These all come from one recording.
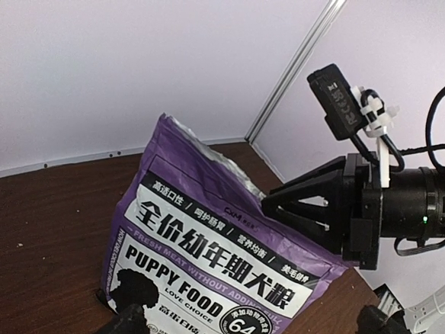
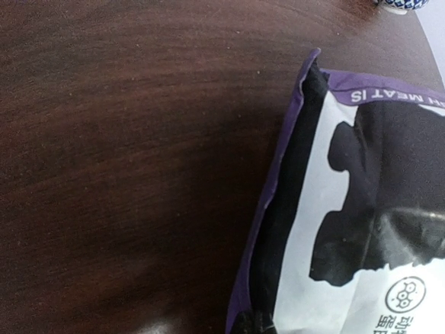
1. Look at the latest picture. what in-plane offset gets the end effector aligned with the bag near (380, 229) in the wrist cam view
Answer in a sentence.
Slide 1.7 inches to the right and 1.6 inches up.
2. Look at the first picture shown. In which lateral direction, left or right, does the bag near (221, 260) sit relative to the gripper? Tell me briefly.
Should be left.
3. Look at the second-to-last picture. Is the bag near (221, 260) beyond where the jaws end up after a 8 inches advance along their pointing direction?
no
